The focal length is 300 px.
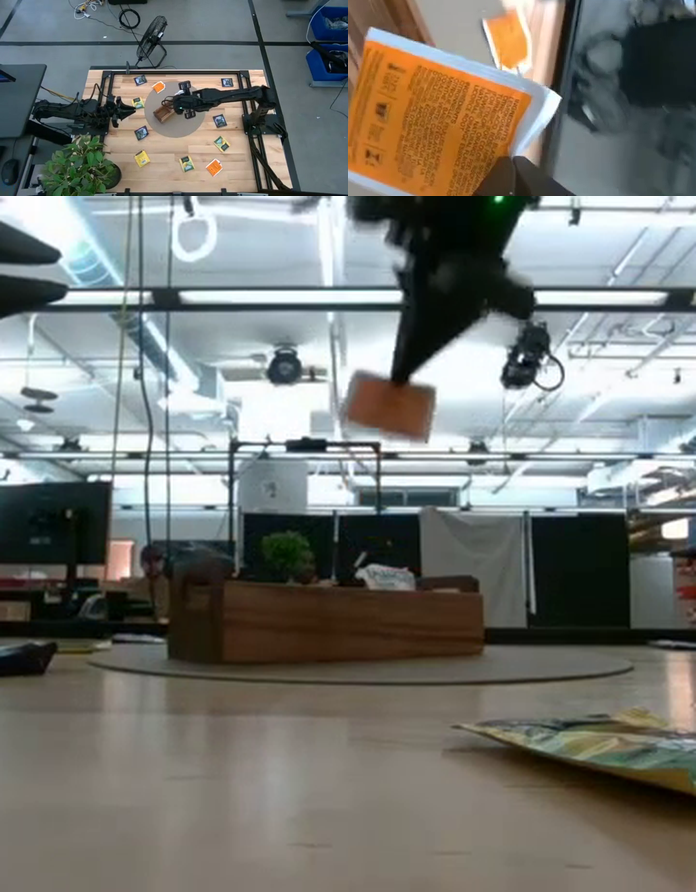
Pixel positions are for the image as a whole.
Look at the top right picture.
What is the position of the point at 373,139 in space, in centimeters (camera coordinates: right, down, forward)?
(-5.8, 1.6, 10.8)

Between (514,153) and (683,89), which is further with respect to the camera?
(683,89)

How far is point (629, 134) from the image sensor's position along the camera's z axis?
254.6 centimetres

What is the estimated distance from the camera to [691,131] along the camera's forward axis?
2.559 metres

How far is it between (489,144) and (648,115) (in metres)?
2.895

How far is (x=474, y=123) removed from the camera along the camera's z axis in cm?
10.6

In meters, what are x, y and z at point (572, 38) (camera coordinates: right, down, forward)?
(0.074, -0.089, 0.462)

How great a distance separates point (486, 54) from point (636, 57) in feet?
6.913

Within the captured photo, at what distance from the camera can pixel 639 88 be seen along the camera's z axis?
2.224 metres

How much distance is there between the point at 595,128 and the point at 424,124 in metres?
1.338

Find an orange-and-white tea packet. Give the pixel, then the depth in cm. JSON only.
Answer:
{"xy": [435, 127], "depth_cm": 10.7}

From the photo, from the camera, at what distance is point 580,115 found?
1307 mm

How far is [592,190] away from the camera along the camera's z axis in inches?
86.33

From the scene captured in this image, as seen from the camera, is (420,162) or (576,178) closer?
(420,162)

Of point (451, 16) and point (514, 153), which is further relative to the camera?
point (451, 16)

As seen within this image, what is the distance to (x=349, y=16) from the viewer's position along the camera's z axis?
0.774 ft

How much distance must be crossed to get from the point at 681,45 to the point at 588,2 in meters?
0.663

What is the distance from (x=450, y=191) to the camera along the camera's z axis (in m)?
0.107
